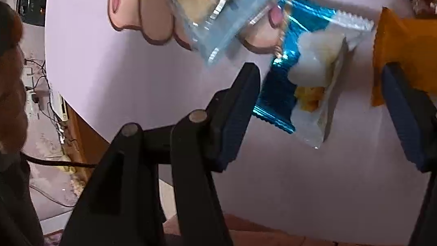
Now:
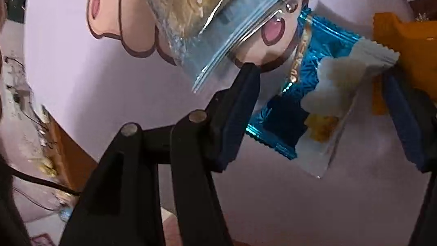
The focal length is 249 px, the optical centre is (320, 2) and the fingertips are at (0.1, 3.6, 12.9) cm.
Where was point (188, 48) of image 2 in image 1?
[201, 33]
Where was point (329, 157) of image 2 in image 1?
[324, 130]
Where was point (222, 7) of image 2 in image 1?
out of view
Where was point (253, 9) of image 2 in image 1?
out of view
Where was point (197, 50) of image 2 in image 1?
[210, 34]
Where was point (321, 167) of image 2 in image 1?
[317, 139]
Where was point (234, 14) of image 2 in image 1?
[243, 0]
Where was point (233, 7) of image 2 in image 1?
out of view
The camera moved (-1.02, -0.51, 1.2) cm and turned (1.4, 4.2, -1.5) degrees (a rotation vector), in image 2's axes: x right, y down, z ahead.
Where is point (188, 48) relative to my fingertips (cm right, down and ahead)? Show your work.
Match in image 1: (201, 33)
Lens distortion: too large to triangulate
Estimated depth ≈ 11.7 cm
Right of the camera ≈ -7.0 cm
Down from the camera ≈ 2.5 cm
From the fingertips = (right, down, depth) - fingertips = (-7.0, 2.5, 11.7) - (0.1, 3.6, 12.9) = (-7.1, -1.1, -1.2) cm
Between the fingers? no
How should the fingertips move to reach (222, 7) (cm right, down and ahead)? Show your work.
Match in image 1: out of view, so can't triangulate
Estimated depth ≈ 12.0 cm
Right of the camera ≈ -5.0 cm
Down from the camera ≈ 0.3 cm
From the fingertips = (right, down, depth) - fingertips = (-5.0, 0.3, 12.0) - (0.1, 3.6, 12.9) = (-5.1, -3.3, -0.9) cm
Between the fingers? no
